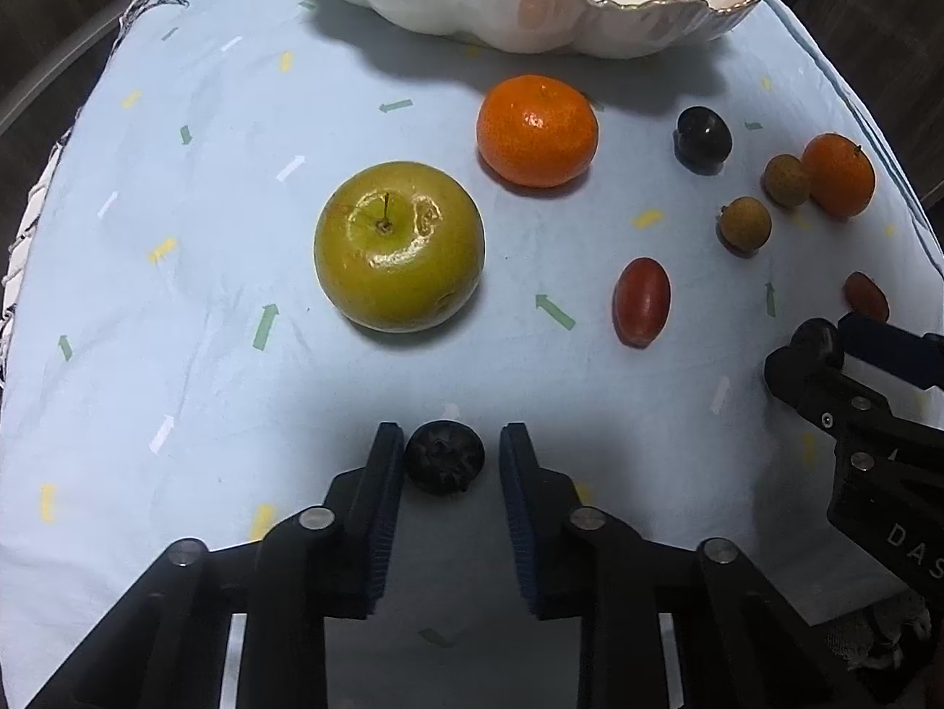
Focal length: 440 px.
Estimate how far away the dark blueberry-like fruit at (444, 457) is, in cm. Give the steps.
Real size: about 2.1 cm
Edge pixels: (444, 420), (444, 495)
Apparent size = 495 - 420 = 75 px
Distance = focal length * real size / apparent size = 440 * 2.1 / 75 = 12.3 cm
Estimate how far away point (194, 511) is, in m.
0.117
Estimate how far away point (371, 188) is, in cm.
10.9
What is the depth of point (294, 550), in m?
0.069
